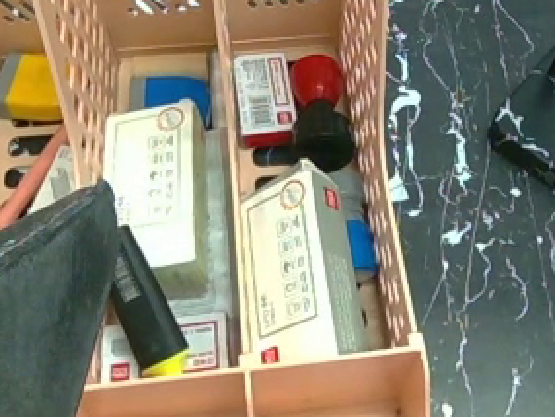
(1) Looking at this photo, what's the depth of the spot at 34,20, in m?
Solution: It's roughly 0.506 metres from the lens.
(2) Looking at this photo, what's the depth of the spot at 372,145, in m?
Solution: It's roughly 0.435 metres from the lens.
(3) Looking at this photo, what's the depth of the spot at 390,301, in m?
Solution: It's roughly 0.419 metres from the lens.
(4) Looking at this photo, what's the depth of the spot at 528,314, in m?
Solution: It's roughly 0.461 metres from the lens.
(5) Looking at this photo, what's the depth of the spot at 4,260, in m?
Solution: It's roughly 0.110 metres from the lens.
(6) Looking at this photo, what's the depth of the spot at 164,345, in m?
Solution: It's roughly 0.408 metres from the lens.
